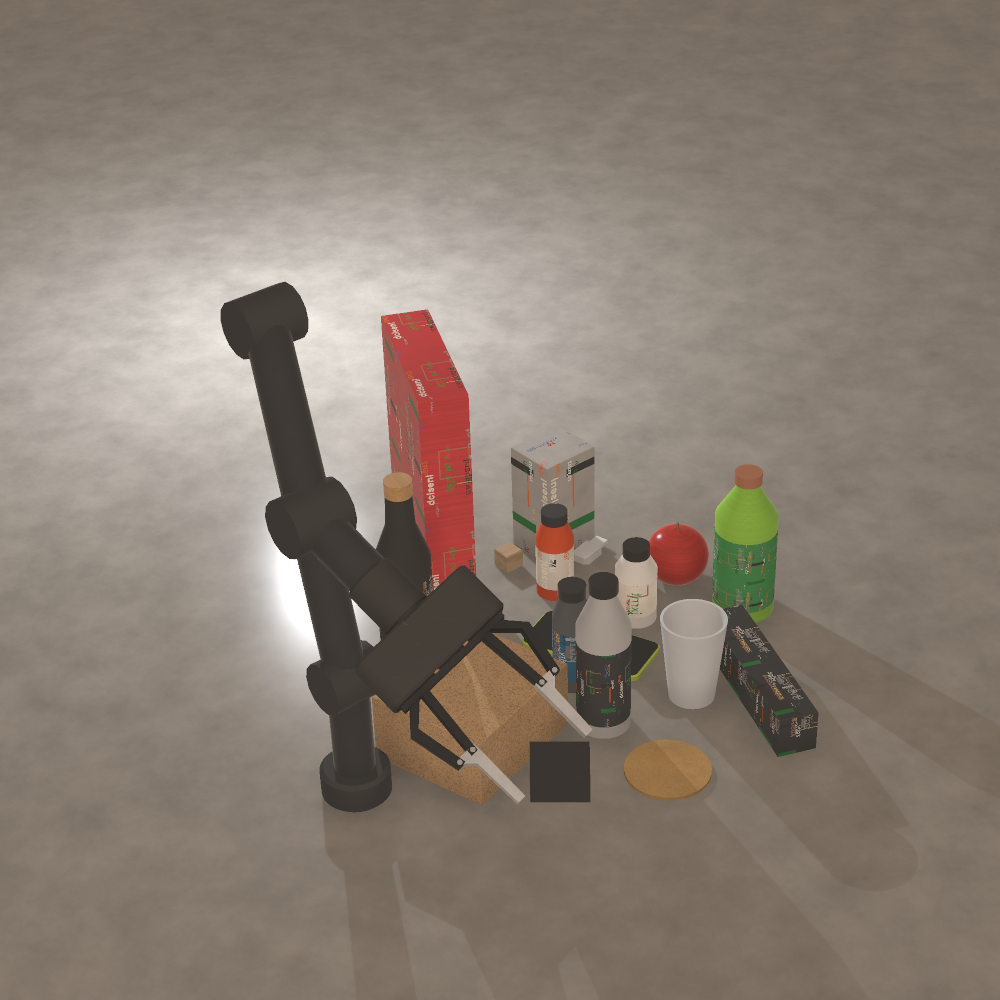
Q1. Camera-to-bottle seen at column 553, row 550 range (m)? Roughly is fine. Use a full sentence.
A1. The depth of the bottle seen at column 553, row 550 is 2.2 m.

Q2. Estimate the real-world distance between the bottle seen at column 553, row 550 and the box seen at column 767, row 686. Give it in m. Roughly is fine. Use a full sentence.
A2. A string stretched from the bottle seen at column 553, row 550 to the box seen at column 767, row 686 would measure 0.3 m.

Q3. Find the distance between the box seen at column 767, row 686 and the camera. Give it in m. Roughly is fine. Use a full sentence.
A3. The z-distance from the camera to the box seen at column 767, row 686 is 2.1 m.

